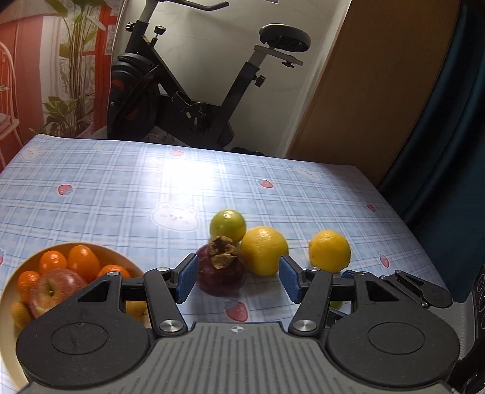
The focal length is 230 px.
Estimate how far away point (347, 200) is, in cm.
45.9
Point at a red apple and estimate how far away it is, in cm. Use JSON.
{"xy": [59, 283], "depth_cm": 13.4}
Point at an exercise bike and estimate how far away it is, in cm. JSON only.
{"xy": [138, 107], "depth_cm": 98.3}
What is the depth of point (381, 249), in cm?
37.0
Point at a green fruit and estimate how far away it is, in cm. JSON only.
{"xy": [228, 223], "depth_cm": 27.0}
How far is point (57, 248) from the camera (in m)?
0.187
